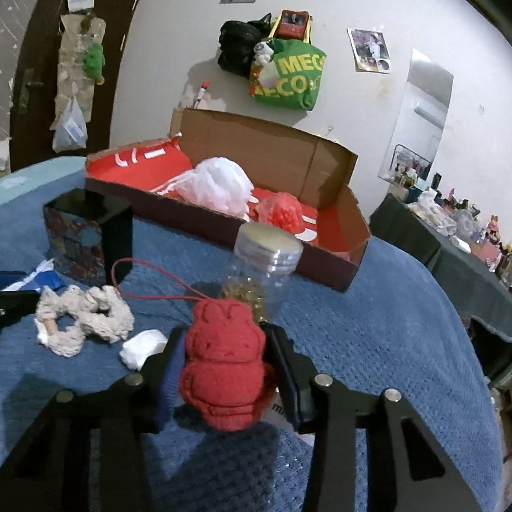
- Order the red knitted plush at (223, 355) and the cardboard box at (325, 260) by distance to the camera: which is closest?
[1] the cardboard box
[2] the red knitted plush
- 2
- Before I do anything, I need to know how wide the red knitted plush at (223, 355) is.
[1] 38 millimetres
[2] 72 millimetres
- 1
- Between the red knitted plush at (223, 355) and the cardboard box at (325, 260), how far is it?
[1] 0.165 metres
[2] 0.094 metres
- 1
